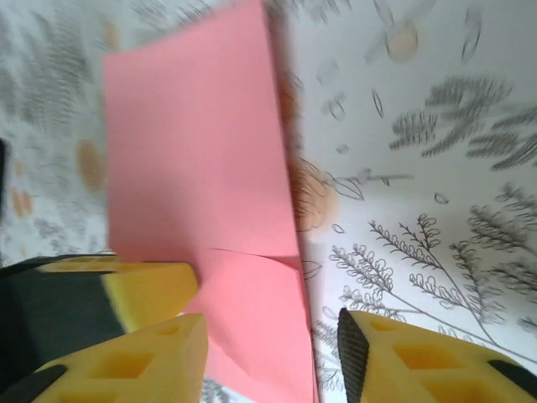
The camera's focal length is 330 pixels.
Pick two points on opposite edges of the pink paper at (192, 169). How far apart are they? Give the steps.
Real span ≈ 18.2 cm
Opposite edges: (174, 35), (223, 383)
Span in pixels = √((223 − 174)² + (383 − 35)²) = 351 px
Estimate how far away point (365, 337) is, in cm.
7.5
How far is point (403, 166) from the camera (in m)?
0.10
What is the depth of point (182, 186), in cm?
15.7
